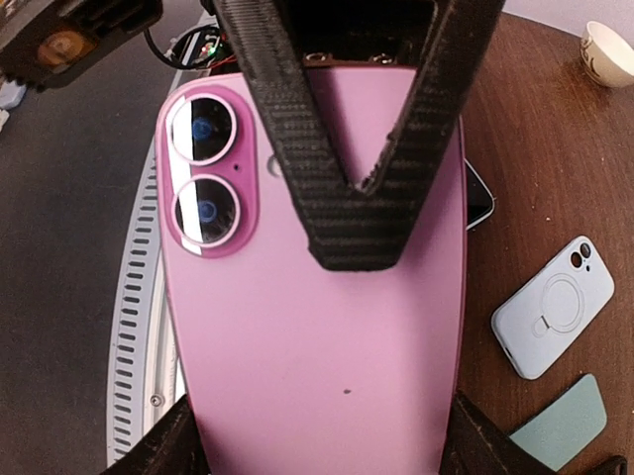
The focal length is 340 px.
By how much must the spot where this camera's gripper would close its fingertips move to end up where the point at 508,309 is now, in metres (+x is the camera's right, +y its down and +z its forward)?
(0.159, 0.009, 0.163)

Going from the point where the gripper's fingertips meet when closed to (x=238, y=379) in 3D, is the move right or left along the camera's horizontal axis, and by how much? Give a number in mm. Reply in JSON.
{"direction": "left", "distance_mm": 22}

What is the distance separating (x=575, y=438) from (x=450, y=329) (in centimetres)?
30.6

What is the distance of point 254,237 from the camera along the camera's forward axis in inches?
2.80

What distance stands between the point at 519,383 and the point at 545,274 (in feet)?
0.336

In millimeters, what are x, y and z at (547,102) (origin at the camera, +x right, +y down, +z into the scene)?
(291, -172, 344)

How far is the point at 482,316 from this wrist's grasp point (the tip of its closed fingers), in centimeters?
22.1

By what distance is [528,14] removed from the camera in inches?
16.03

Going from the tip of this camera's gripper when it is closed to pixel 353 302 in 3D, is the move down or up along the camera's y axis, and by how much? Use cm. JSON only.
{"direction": "up", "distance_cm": 4.0}

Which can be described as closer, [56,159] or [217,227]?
[217,227]

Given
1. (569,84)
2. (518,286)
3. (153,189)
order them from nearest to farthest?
(518,286) → (153,189) → (569,84)

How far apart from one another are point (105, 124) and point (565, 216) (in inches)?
20.76

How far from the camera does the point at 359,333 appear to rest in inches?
2.91

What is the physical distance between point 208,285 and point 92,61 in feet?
0.284

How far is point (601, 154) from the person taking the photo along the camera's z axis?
0.321m

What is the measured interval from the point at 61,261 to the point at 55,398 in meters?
0.140

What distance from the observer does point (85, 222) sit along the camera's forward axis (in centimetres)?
28.7

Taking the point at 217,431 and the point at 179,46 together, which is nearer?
the point at 217,431

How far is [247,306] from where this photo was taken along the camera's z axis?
0.239 feet

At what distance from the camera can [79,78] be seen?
35.3 centimetres

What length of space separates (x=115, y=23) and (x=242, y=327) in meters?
0.095

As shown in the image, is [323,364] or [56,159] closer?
[323,364]

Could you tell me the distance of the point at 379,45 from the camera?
0.079 m

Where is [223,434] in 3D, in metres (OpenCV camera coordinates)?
(-0.026, 0.053, 0.076)

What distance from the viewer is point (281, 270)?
0.072 meters

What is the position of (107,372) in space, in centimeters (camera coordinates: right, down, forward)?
(-19.3, 12.4, 24.4)

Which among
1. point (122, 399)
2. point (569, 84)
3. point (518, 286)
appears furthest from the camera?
point (569, 84)
